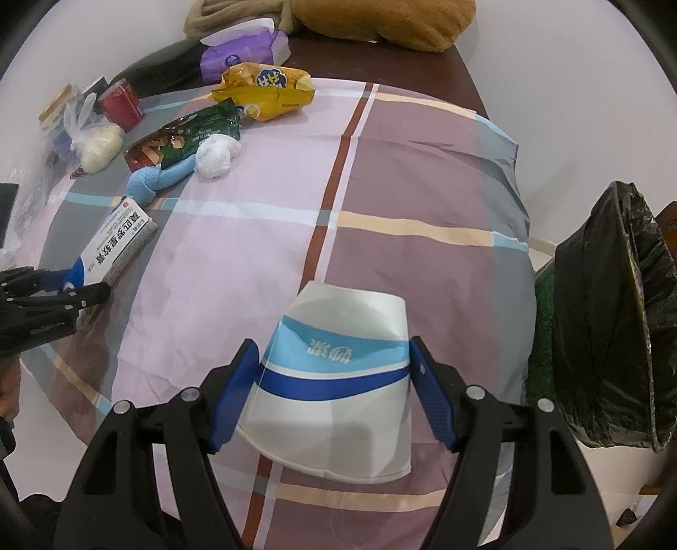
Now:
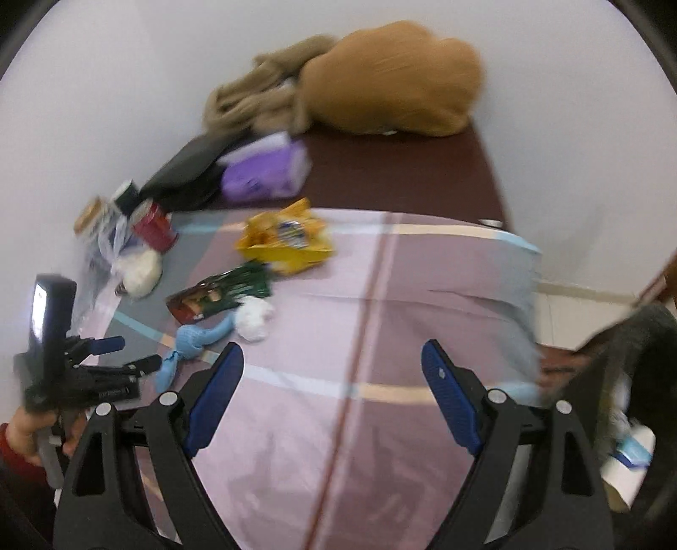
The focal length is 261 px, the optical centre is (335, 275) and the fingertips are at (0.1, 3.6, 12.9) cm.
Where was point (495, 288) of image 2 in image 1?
[476, 150]
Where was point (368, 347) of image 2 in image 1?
[344, 178]
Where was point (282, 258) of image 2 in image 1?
[257, 101]
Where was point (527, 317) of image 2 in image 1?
[510, 181]
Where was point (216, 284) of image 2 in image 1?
[181, 129]
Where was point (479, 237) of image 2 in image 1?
[458, 113]
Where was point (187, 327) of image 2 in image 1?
[141, 170]
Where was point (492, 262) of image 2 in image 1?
[472, 131]
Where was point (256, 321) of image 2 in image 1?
[220, 152]
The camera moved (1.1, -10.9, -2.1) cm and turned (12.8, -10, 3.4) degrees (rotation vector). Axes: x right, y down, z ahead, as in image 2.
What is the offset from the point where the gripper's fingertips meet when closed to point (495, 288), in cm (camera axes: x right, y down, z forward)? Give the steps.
In image 1: (476, 150)
Lens distortion: too large to triangulate
Depth by eye ~ 24.9 cm
Right of the camera ~ 17.7 cm
Down from the camera ~ 1.5 cm
From the fingertips = (right, down, depth) - fingertips = (17.7, 1.5, 24.9) - (0.1, 3.6, 12.9) = (17.6, -2.1, 12.0) cm
Is that point where the fingertips would close? no
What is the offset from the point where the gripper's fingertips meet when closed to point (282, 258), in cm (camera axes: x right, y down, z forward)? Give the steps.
In image 1: (257, 101)
Lens distortion: too large to triangulate
Depth by eye ~ 29.5 cm
Right of the camera = (x - centre x) * depth / focal length = (282 - 335) * 29.5 / 261 = -6.0 cm
Down from the camera = (y - centre y) * depth / focal length = (258 - 275) * 29.5 / 261 = -1.9 cm
From the fingertips = (right, down, depth) - fingertips = (-6.0, -1.9, 29.5) - (0.1, 3.6, 12.9) = (-6.1, -5.5, 16.6) cm
Is that point where the fingertips would close? no
